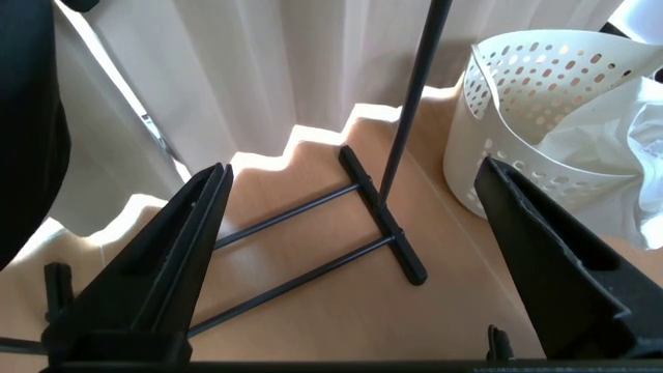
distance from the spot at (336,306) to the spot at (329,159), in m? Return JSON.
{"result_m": 0.403}
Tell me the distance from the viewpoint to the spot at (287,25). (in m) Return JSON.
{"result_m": 0.685}
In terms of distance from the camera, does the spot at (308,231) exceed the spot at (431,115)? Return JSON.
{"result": false}
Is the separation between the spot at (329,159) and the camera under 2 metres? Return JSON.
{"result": true}
